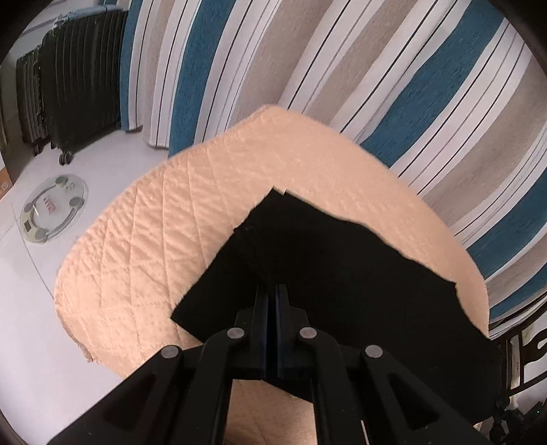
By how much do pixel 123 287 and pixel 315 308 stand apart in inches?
5.37

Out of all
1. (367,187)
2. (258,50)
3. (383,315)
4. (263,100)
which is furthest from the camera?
(263,100)

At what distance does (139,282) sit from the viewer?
11.7cm

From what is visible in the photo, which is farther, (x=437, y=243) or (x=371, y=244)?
(x=437, y=243)

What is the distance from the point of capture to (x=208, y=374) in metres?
0.05

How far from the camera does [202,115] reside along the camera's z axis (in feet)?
1.97

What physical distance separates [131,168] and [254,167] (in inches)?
26.71

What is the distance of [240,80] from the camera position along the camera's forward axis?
500mm

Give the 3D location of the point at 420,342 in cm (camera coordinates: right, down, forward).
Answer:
(14.9, 11.8, 14.9)

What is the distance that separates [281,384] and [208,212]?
142mm

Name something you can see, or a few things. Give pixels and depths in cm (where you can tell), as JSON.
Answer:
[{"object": "striped rug", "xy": [377, 83], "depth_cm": 38.4}, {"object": "round glass bathroom scale", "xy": [53, 208]}, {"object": "black pants", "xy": [342, 274], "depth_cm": 17.0}, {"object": "peach quilted cushion", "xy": [134, 246], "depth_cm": 13.1}]

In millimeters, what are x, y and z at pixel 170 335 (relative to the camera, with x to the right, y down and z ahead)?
(-62, 67, 103)

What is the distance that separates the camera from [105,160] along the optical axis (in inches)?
24.76

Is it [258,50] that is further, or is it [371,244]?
[258,50]

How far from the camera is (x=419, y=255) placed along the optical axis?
26.2 centimetres

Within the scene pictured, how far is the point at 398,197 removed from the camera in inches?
14.06

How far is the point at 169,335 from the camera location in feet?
0.34

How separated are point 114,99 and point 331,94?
893 millimetres
